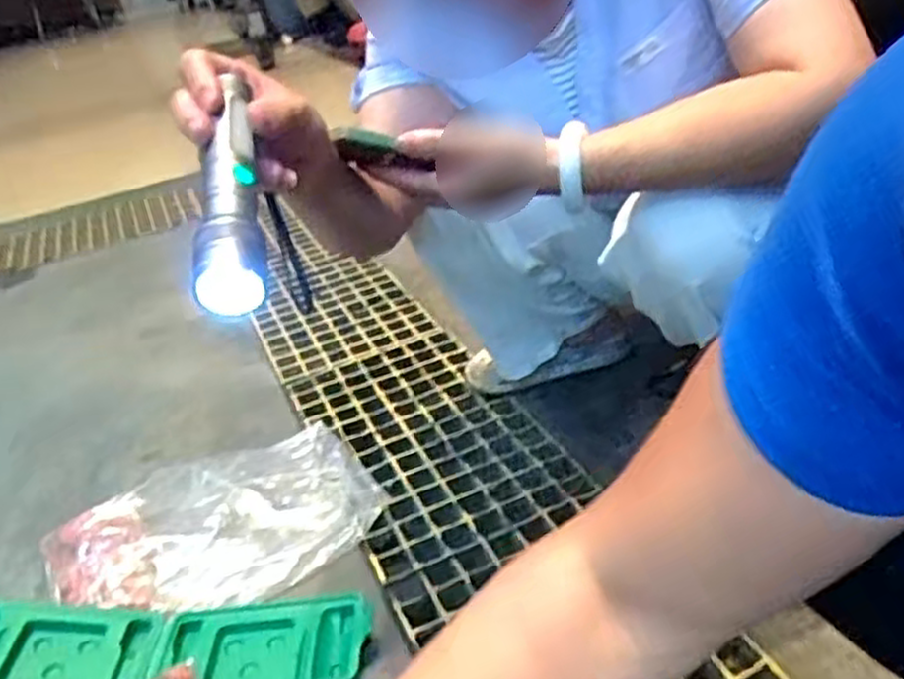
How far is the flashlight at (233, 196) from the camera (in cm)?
42.7
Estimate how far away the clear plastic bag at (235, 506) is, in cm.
93.4
